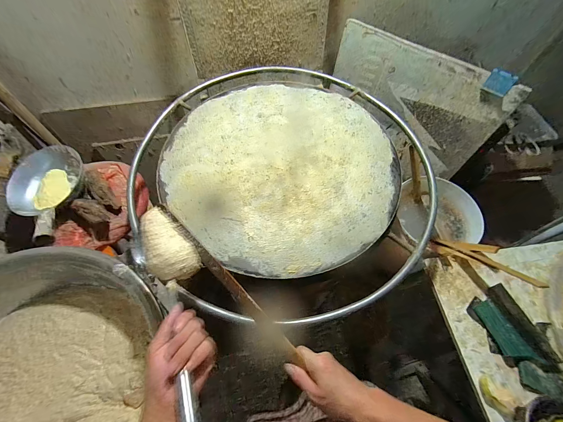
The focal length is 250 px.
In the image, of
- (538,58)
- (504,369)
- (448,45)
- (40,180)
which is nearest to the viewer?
(504,369)

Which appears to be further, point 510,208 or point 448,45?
point 510,208

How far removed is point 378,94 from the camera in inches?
38.06

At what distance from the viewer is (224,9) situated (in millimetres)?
805

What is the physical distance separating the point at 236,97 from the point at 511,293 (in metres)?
0.987

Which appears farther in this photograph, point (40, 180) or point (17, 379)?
point (40, 180)

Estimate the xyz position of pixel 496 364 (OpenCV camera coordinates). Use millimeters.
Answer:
(522, 372, 613)

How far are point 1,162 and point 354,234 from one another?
114.8cm

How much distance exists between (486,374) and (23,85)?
161.5cm

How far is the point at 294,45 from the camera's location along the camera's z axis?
3.105 feet

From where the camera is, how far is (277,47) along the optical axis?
3.077ft

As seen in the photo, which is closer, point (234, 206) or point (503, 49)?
point (234, 206)

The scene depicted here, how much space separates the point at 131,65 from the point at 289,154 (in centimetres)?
69.7

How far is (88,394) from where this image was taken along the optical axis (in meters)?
0.577

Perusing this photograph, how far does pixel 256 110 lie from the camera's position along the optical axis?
0.770 metres

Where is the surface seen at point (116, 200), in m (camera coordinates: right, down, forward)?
(-0.490, -0.030, 0.749)

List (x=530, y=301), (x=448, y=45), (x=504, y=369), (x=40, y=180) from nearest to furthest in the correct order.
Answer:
(x=504, y=369) < (x=530, y=301) < (x=40, y=180) < (x=448, y=45)

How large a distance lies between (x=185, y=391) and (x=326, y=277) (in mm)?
963

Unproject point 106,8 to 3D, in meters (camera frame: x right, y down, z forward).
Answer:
(-0.520, -0.601, 0.750)

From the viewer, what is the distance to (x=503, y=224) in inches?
54.25

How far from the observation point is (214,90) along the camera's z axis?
3.314 ft

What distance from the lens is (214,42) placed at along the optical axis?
0.885 meters

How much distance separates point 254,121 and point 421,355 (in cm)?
123.4
